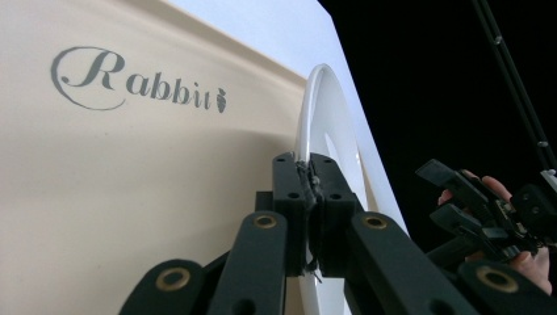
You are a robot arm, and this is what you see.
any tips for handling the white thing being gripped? hold it firmly by the rim without squeezing too hard, and set it down gently so it doesn't chip.
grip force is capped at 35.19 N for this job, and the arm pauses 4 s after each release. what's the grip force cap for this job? 35.19 N
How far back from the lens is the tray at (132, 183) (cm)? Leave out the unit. 13
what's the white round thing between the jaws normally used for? it looks like a plate, so it's normally used for serving food.
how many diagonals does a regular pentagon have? a regular pentagon has five diagonals.
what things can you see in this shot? a white plate, a cream tray with printed lettering, black grippers and part of a hand
